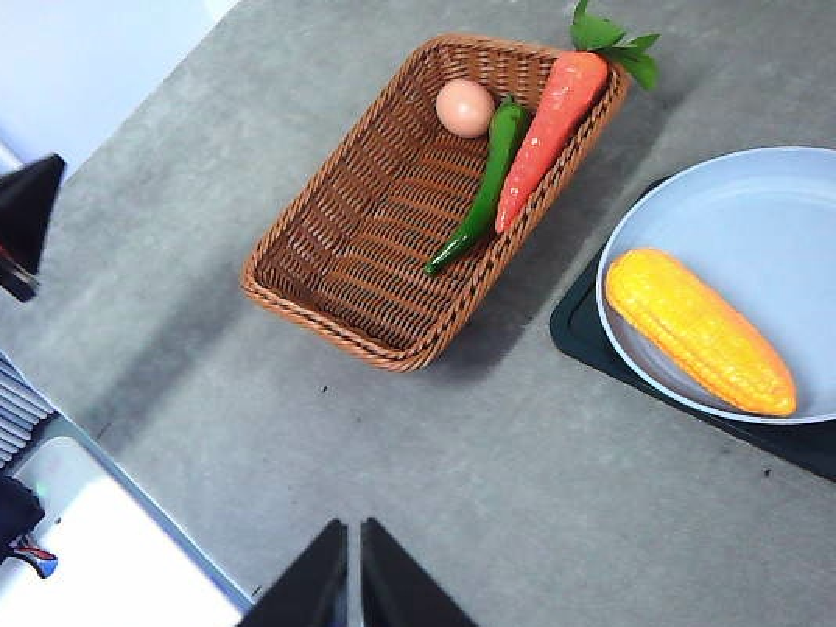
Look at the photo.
3D dist the corn at [699, 330] to the plate at [758, 204]: 13.0 centimeters
length estimate for the corn: 13.4 centimeters
depth reading for the corn: 40.9 centimeters
